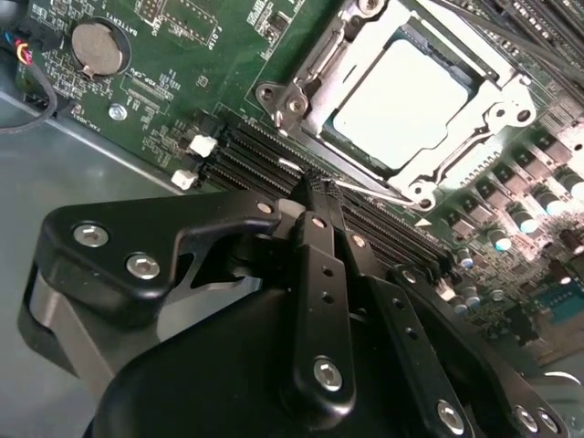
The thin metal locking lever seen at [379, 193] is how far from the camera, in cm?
17.9 centimetres.
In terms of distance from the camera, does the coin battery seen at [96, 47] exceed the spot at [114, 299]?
Yes.
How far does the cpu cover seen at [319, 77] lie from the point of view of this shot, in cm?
14.3 centimetres.
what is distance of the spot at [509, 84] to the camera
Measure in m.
0.143 metres.
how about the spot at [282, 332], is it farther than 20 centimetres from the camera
No.
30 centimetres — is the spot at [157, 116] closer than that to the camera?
Yes.
